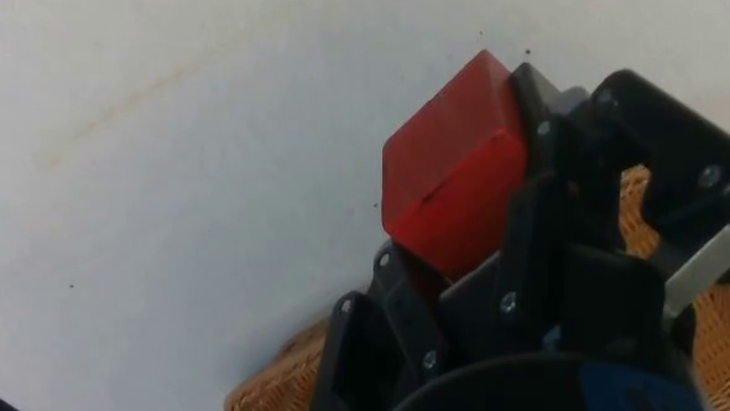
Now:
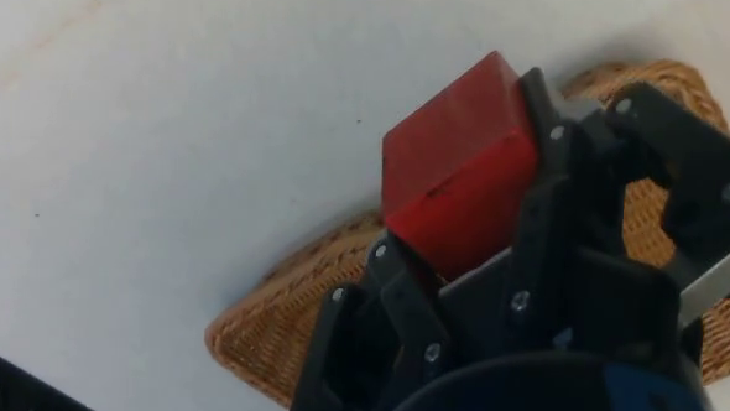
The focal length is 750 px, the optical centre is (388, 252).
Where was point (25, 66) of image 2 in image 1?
[68, 152]
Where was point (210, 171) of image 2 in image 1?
[235, 249]
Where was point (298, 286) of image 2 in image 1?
[314, 360]
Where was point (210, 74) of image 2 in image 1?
[238, 162]
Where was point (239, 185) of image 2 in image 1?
[261, 261]
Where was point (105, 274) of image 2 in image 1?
[132, 342]
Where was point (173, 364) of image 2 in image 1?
out of view
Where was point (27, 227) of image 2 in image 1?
[61, 297]
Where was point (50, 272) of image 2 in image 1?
[80, 340]
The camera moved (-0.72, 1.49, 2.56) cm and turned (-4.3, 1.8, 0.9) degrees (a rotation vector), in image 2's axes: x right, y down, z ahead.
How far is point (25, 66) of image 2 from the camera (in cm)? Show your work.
Match in image 1: (68, 152)
Lens distortion: small
Without the rotation = (68, 152) rotated by (4.3, -1.8, -0.9) degrees = (33, 98)
Shift in y = 98 − 66 = 32 px
Pixels from centre = 98 − 252 = -154 px
Depth = (focal length × move down − pixels from centre × move ahead) ÷ shift = (750 × 1.49 − (-154) × 2.56) ÷ 32 = (1117.5 − (-394.24)) ÷ 32 = 1511.74 ÷ 32 = 47.2 cm
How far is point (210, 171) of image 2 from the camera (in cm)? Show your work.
Match in image 1: (235, 249)
Lens distortion: small
Without the rotation = (235, 249) rotated by (4.3, -1.8, -0.9) degrees = (209, 195)
Shift in y = 195 − 171 = 24 px
Pixels from centre = 195 − 252 = -57 px
Depth = (focal length × move down − pixels from centre × move ahead) ÷ shift = (750 × 1.49 − (-57) × 2.56) ÷ 24 = (1117.5 − (-145.92)) ÷ 24 = 1263.42 ÷ 24 = 52.6 cm
